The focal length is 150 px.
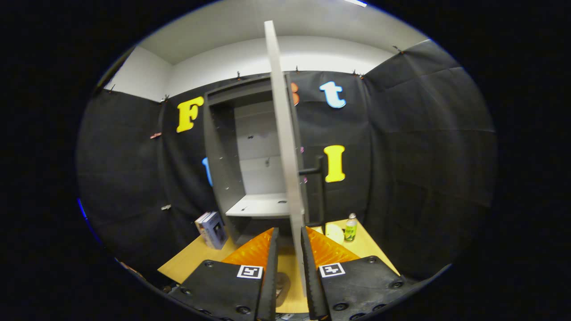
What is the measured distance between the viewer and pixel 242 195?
30.80 inches

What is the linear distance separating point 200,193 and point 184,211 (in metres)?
0.272

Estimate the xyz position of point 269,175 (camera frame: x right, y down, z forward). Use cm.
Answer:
(-11.1, 6.3, 83.9)

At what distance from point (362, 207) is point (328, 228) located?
592 millimetres

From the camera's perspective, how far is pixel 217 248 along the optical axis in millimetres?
656

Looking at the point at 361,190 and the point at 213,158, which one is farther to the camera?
the point at 361,190

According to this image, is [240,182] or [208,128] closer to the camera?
[208,128]

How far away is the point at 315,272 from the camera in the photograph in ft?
0.199

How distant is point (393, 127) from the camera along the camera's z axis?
0.725m

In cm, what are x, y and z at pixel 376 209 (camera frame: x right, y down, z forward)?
(69.8, 39.6, 96.5)

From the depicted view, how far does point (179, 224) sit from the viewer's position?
88.3 cm

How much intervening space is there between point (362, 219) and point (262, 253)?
124.2 centimetres

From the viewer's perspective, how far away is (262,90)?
450mm

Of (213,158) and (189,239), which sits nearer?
(213,158)

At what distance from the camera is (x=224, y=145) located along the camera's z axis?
25.11 inches

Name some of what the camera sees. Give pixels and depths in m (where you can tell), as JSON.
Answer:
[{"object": "grey shoe cabinet", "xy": [223, 179], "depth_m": 0.598}, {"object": "table", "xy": [374, 249], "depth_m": 0.448}, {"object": "small green bottle", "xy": [351, 228], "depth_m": 0.575}, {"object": "black bar handle", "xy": [320, 191]}]

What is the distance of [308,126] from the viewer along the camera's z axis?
0.953m

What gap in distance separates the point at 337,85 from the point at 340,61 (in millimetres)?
359
